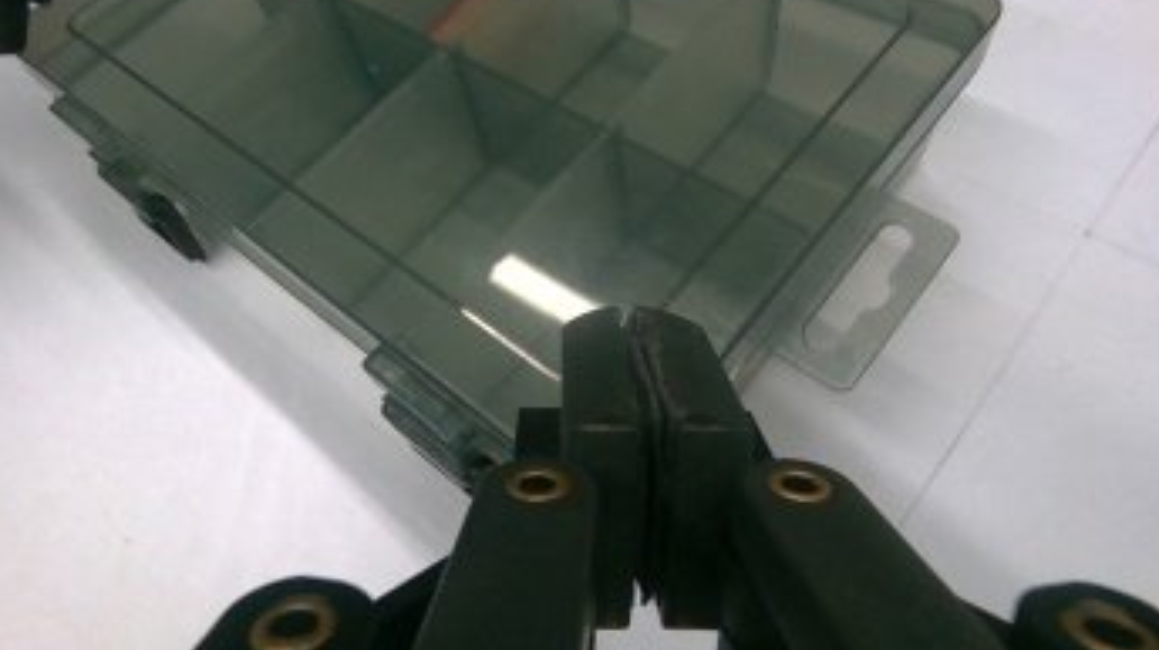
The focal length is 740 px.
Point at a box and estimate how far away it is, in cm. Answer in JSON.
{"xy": [496, 136], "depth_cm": 18.6}
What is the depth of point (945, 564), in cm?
14.4
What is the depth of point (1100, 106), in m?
0.186
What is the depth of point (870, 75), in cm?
14.1
